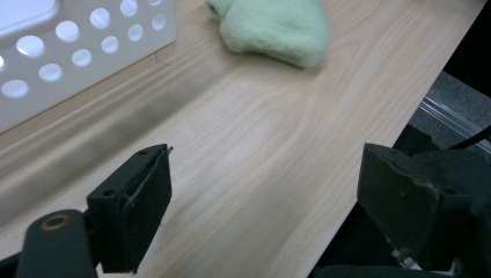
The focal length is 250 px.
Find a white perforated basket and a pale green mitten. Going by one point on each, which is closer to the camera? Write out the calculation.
White perforated basket: pixel (68, 45), depth ~ 11.1 cm
Pale green mitten: pixel (277, 28), depth ~ 15.4 cm
Depths: 11.1 < 15.4
Closer: white perforated basket
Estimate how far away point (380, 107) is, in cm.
16.6
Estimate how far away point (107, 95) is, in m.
0.138
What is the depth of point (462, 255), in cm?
6.2
